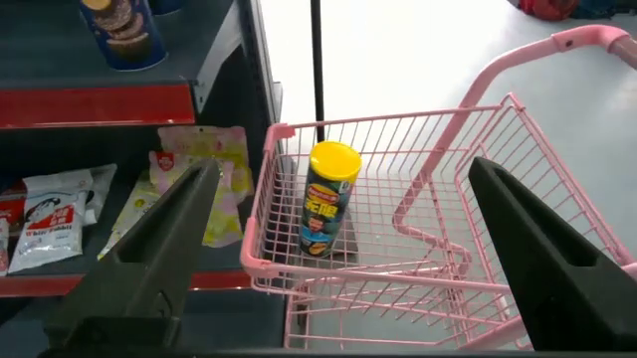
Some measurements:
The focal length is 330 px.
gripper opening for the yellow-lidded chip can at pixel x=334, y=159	62 millimeters.
